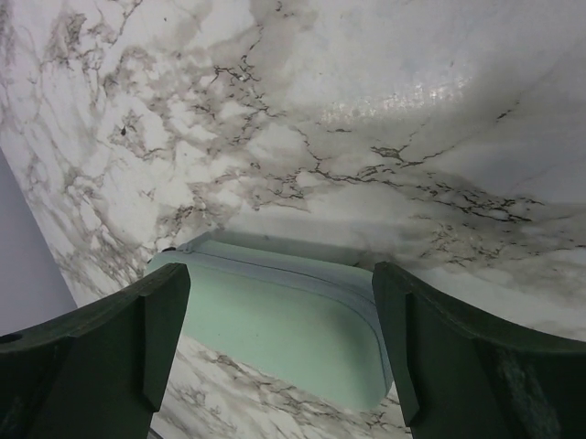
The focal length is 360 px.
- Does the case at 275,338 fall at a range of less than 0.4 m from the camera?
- Yes
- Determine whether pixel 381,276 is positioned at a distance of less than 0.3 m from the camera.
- Yes
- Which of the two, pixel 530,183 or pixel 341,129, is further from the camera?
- Pixel 341,129
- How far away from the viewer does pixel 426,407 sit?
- 0.090 m
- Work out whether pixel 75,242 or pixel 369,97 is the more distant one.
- Pixel 75,242
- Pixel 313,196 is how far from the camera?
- 0.204 m
